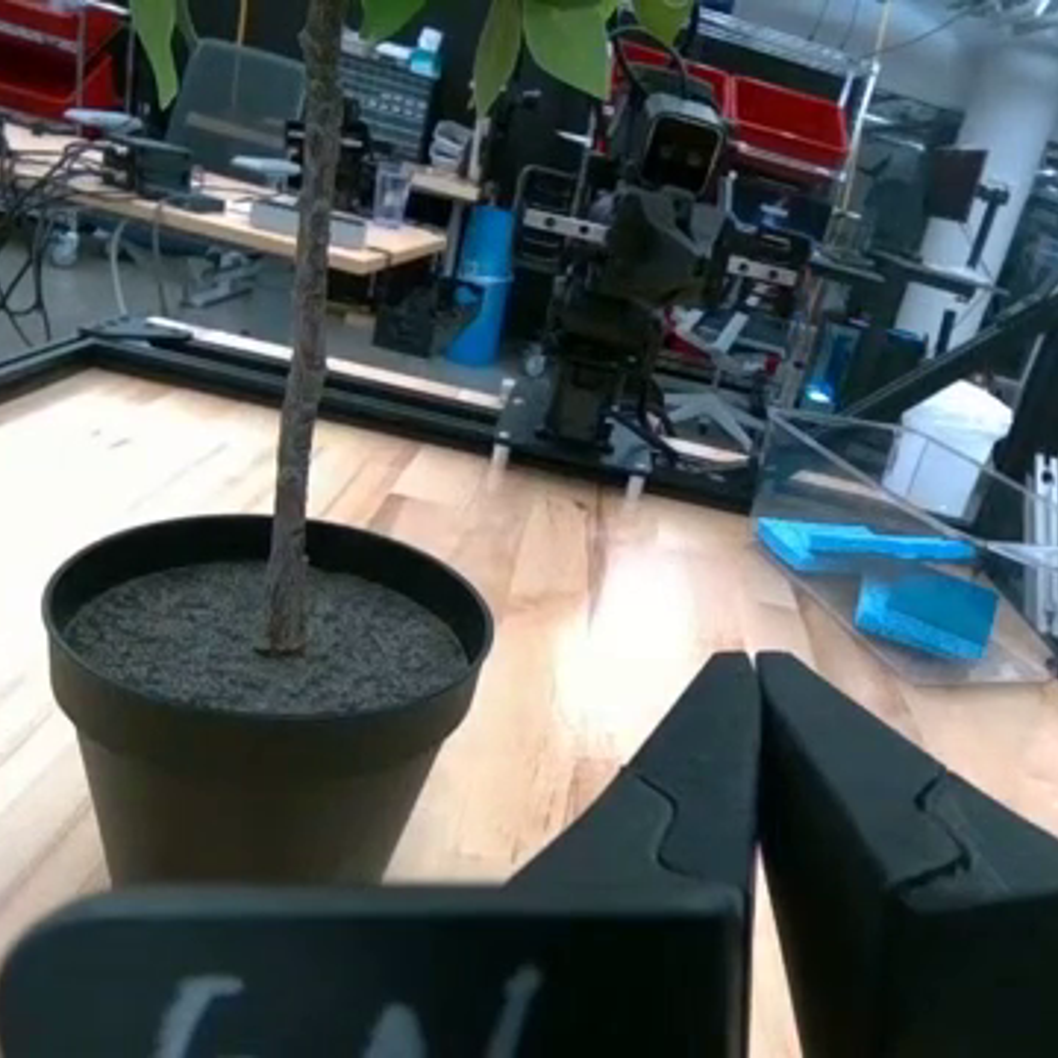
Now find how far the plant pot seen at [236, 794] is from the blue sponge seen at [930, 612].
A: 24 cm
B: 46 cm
B
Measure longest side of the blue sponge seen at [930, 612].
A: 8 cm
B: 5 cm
A
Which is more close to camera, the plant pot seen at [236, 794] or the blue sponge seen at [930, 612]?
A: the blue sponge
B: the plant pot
B
